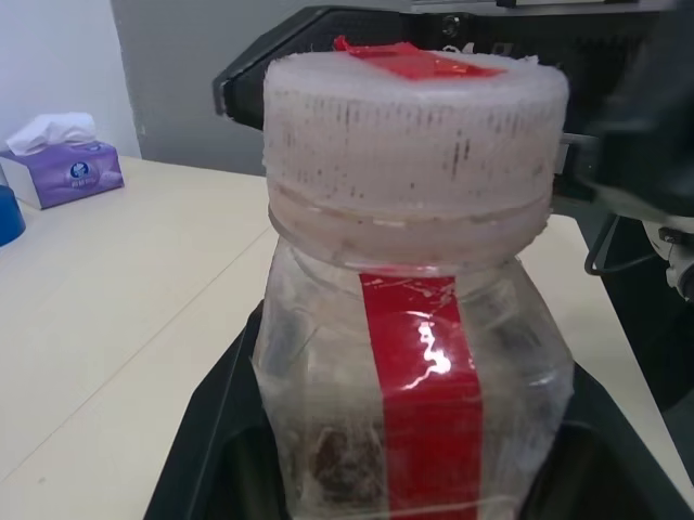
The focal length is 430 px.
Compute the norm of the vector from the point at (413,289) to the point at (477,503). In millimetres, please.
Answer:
My estimate is 32 millimetres.
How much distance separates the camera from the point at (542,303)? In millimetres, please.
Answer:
Its depth is about 68 millimetres.
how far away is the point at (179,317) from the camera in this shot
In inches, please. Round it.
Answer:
Somewhere near 15 inches.
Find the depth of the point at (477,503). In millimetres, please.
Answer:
The depth is 61 millimetres.
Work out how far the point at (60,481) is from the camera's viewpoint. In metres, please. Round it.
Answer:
About 0.24 metres from the camera.
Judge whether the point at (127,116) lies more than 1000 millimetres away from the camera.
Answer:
no
